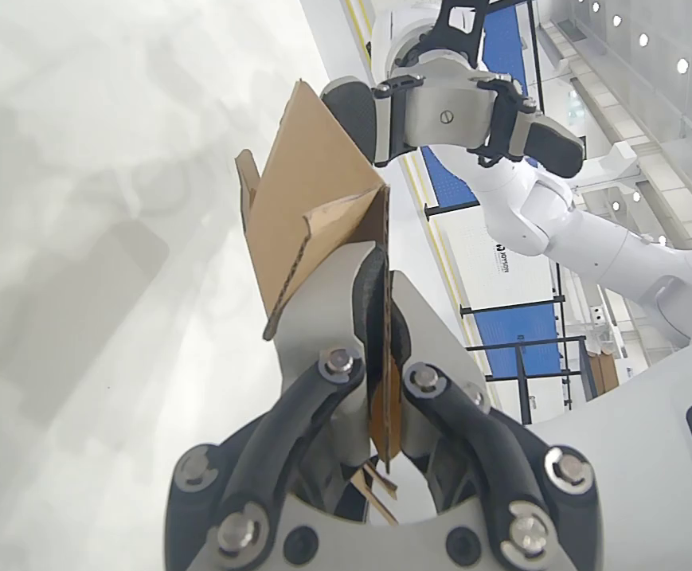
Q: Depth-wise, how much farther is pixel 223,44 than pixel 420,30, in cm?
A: ~10.2 cm
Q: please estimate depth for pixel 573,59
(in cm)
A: ~565.9 cm
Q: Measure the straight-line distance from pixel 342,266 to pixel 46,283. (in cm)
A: ~20.0 cm
